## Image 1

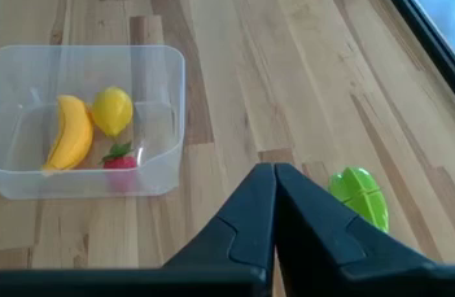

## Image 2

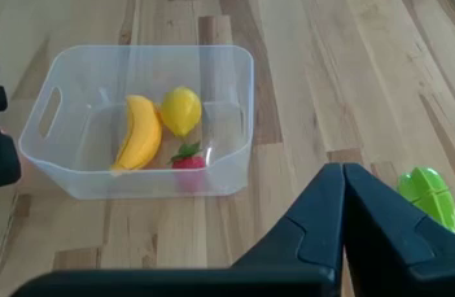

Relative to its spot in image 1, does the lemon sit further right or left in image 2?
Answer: Right.
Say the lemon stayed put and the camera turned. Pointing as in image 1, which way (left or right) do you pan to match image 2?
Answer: Left.
